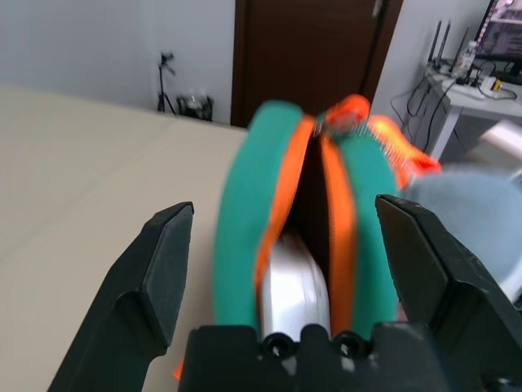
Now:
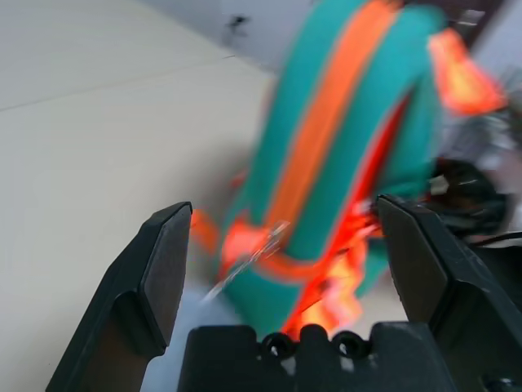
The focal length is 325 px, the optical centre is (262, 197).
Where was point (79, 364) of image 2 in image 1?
on the gripper
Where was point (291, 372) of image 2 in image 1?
on the gripper
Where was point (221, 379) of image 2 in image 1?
on the gripper
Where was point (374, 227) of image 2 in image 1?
hidden
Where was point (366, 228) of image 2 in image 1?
hidden
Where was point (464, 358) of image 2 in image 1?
on the gripper
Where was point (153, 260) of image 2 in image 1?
on the gripper
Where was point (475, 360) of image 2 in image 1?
on the gripper
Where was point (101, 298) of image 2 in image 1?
on the gripper
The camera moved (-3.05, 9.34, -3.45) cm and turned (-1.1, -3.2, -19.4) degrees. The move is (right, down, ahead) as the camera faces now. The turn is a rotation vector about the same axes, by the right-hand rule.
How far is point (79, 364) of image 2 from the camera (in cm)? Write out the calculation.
Match in image 1: it moves with the camera, so can't triangulate
Estimated depth ≈ 6.0 cm
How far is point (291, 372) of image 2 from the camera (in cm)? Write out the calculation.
Match in image 1: it moves with the camera, so can't triangulate
Estimated depth ≈ 5.6 cm
